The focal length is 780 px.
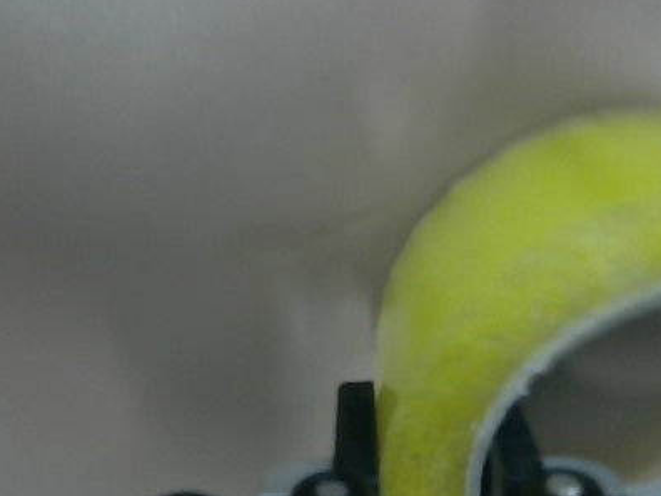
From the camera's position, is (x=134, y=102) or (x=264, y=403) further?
(x=264, y=403)

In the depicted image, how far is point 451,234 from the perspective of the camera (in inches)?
5.81

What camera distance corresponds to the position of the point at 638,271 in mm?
111

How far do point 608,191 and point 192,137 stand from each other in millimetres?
83

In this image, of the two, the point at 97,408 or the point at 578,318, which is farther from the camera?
the point at 97,408

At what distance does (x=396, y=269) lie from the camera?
0.559 feet

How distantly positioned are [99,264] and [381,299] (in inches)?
2.44

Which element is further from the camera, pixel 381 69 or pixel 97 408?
pixel 97 408

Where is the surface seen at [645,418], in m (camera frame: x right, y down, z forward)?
(0.075, 0.041, 0.183)

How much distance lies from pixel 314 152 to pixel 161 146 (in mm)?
31

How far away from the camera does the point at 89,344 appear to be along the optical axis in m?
0.179

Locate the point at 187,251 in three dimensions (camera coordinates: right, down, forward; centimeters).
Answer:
(-3.1, 0.1, 17.1)

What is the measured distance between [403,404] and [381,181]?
0.190ft

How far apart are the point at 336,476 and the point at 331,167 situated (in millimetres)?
71

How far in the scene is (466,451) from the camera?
4.87 inches

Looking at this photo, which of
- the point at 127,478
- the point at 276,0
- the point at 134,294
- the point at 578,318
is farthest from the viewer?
the point at 127,478

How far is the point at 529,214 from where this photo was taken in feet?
0.424

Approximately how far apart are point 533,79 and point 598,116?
1.7 cm

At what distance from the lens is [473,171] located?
0.542 ft

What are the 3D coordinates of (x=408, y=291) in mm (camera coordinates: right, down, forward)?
(15, 8, 150)

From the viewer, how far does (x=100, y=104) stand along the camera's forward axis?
0.515 ft

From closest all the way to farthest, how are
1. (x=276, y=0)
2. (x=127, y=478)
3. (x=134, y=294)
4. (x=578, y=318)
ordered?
(x=578, y=318) < (x=276, y=0) < (x=134, y=294) < (x=127, y=478)

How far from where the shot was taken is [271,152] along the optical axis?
16.3cm
